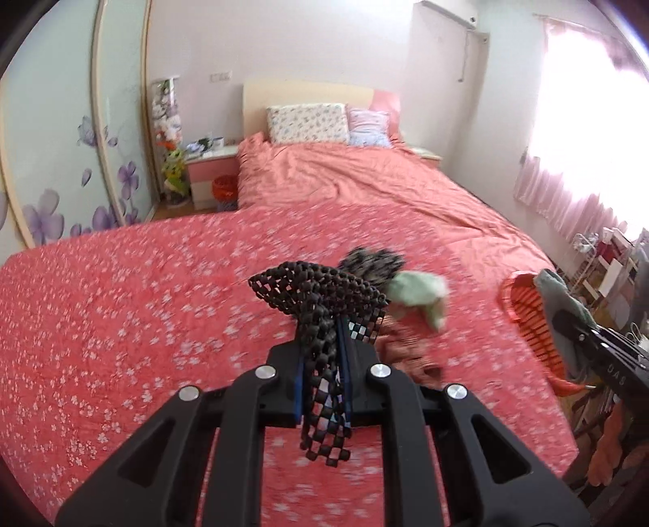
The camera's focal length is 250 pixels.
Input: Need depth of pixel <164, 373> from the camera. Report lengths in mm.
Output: 193
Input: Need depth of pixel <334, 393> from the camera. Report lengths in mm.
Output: 87
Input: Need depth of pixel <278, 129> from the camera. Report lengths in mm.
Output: 1691
